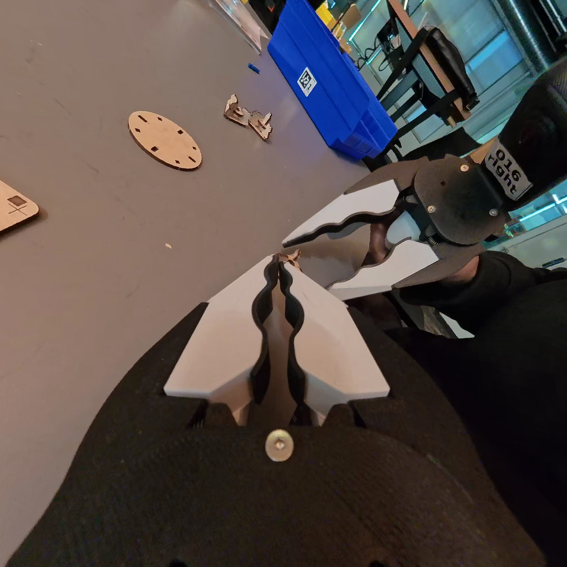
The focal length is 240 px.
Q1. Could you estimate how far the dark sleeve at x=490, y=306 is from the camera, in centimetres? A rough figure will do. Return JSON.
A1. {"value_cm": 25}

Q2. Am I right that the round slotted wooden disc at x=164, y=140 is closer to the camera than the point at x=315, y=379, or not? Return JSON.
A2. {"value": false}

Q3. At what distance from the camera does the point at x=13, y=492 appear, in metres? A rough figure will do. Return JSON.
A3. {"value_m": 0.07}

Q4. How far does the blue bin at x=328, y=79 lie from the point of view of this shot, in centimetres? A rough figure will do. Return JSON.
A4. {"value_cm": 45}

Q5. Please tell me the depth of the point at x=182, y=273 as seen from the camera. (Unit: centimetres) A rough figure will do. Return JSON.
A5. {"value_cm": 15}

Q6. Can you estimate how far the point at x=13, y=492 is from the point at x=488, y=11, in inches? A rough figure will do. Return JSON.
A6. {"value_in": 299}

